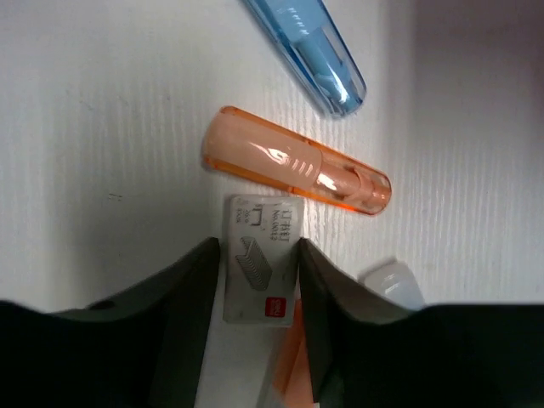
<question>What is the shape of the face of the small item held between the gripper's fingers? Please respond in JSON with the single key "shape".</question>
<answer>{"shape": "rectangular"}</answer>
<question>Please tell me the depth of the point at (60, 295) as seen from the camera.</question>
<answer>14.5 centimetres</answer>
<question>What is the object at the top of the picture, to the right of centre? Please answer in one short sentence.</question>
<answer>It is a translucent blue plastic object that resembles a pen cap or marker cap.</answer>
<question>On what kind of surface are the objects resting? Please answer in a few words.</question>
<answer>A smooth, whitish surface</answer>
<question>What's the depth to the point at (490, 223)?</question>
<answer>16.8 centimetres</answer>
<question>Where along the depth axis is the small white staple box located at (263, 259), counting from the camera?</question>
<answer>13.9 centimetres</answer>
